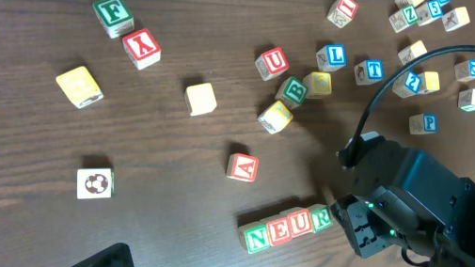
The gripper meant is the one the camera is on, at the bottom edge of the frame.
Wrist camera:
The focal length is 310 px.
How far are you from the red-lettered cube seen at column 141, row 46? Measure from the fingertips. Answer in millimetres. The straight-line distance between the gripper tips and the red-lettered cube seen at column 141, row 46 is 326 mm.
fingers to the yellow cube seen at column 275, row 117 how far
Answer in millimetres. From the fingertips, the distance to the yellow cube seen at column 275, row 117 comes to 310 mm.
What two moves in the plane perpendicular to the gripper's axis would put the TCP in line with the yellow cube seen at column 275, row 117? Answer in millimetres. Aligning the claw with the yellow cube seen at column 275, row 117 in the gripper's own frame takes 5 mm left and 59 mm down.
